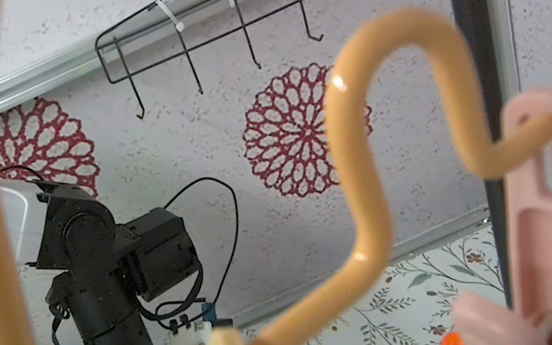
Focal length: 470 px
Prompt: what is distance of the surface at (139,270) to the camera
In cm, please.
Response: 42.6

Prompt: How far back from the lens is the surface at (314,44) in cm?
Response: 58.5

Prompt: Estimate the distance from the camera to the surface at (71,276). In cm, please.
Response: 37.7

Prompt: Of the surface at (174,204) and the surface at (195,8), which sits deeper in the scene?
Response: surface at (174,204)

Prompt: Now find how far the surface at (282,159) is from the surface at (139,270). In cm, please.
Response: 26.9

Prompt: From the camera, how far is the surface at (282,159) in cm?
Response: 63.8

